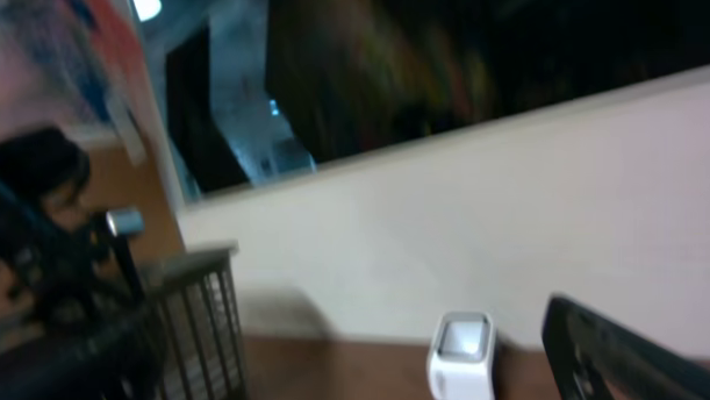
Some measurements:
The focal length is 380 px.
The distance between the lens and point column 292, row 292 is 87.8 centimeters.
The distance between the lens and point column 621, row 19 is 49.2 centimeters.
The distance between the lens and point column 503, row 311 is 62.6 centimeters.
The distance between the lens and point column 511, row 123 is 56.3 centimeters.
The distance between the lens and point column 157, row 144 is 104.5 centimeters.
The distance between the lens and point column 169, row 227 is 106.1 centimeters.
